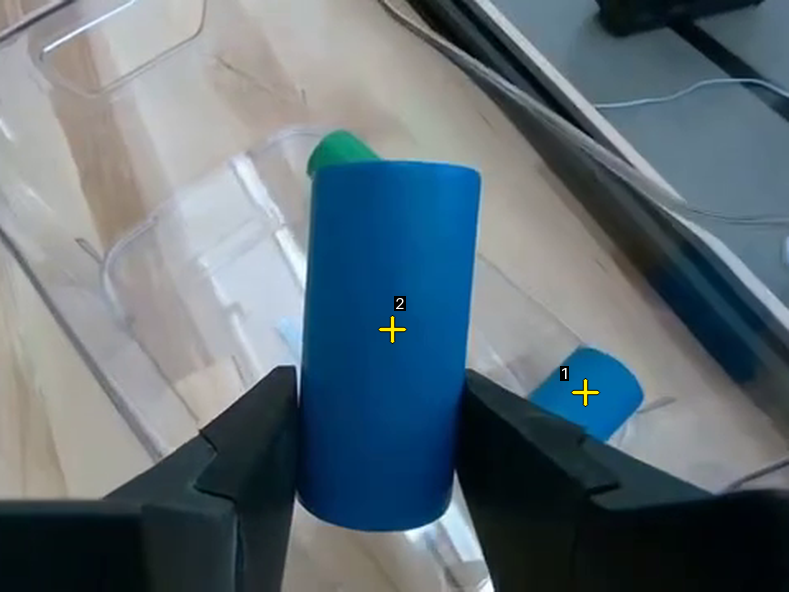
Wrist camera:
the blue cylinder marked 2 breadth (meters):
0.029
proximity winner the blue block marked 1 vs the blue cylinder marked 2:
blue cylinder
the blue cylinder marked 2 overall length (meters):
0.062
